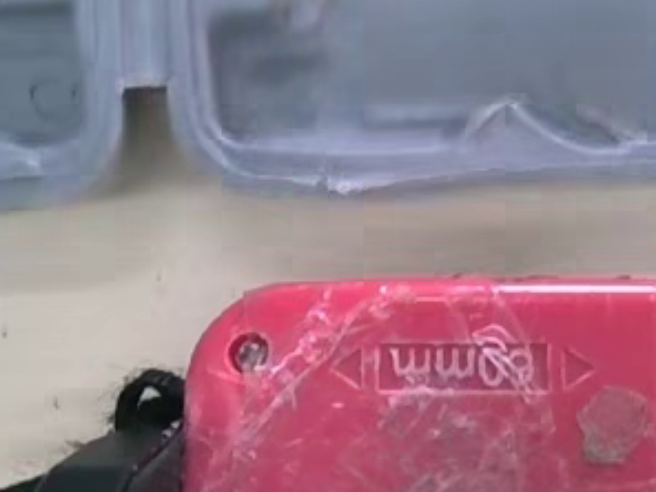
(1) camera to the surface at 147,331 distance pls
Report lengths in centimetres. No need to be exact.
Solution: 17 centimetres
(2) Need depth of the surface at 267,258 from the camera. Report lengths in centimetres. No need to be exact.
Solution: 18 centimetres
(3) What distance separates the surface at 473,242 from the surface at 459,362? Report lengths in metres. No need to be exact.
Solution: 0.09 metres
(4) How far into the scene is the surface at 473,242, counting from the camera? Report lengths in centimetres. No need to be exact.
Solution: 17 centimetres
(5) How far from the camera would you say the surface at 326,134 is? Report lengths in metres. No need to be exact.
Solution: 0.17 metres
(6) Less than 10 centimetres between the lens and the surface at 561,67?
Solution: no
